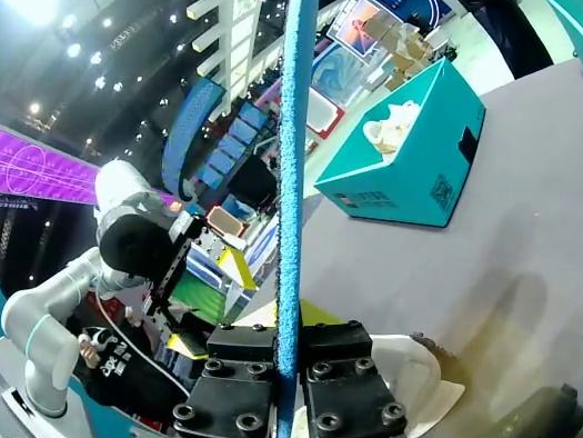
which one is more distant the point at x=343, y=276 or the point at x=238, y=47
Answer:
The point at x=238, y=47
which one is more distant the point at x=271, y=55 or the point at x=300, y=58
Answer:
The point at x=271, y=55
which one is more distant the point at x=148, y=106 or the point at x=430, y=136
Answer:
The point at x=148, y=106
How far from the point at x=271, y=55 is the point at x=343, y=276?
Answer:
8.85 m
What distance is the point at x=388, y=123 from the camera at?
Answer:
0.48 m
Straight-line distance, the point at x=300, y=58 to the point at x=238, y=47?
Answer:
8.59 m
